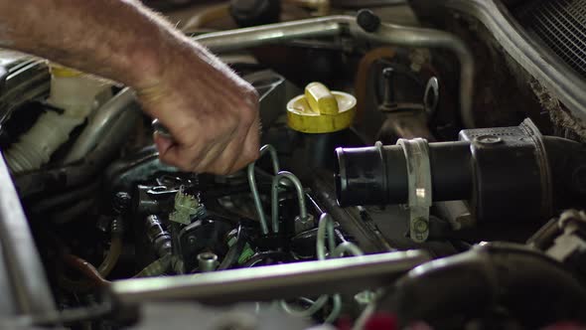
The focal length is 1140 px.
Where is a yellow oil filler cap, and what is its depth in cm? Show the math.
Position in the image: (321, 110)
Edges: (287, 113), (355, 107)
Size in pixels = √((355 - 287)² + (113 - 107)²) = 68 px
Physical size ≈ 6.8 cm
Distance = focal length × physical size / size in pixels = 1140 × 6.8 / 68 = 114.0 cm
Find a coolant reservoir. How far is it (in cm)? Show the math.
Position in the image: (57, 123)
Edges: (14, 172), (90, 76)
Size in pixels = √((90 - 14)² + (172 - 76)²) = 122 px
Physical size ≈ 13.5 cm
Distance = focal length × physical size / size in pixels = 1140 × 13.5 / 122 = 126.1 cm
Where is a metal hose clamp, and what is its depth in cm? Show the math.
Position in the image: (418, 186)
Edges: (415, 138), (421, 242)
Size in pixels = √((421 - 415)² + (242 - 138)²) = 104 px
Physical size ≈ 8.8 cm
Distance = focal length × physical size / size in pixels = 1140 × 8.8 / 104 = 96.5 cm
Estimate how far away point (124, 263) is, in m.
1.18
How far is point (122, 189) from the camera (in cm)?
118.9
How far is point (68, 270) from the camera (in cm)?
115.5
